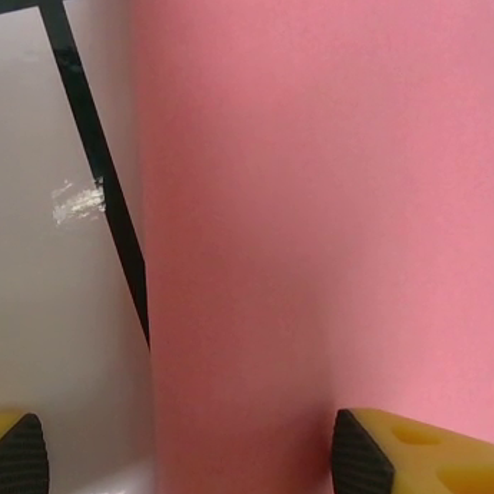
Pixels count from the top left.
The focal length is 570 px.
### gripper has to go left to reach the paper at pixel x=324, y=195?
No.

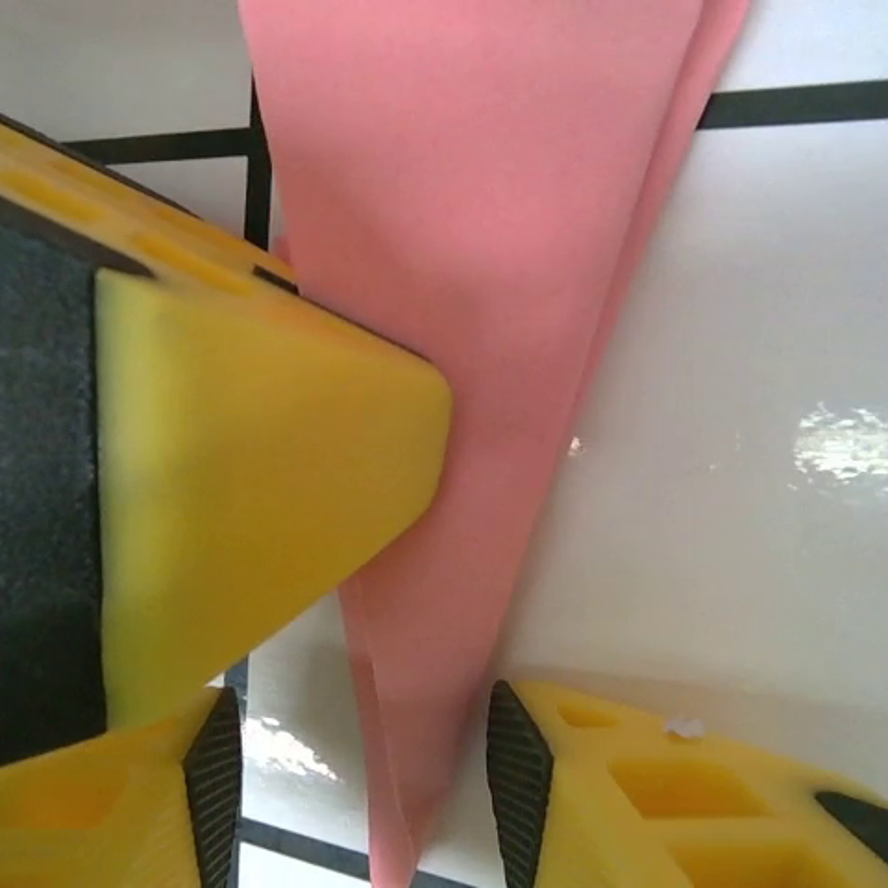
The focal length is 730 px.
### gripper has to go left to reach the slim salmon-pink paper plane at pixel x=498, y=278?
No.

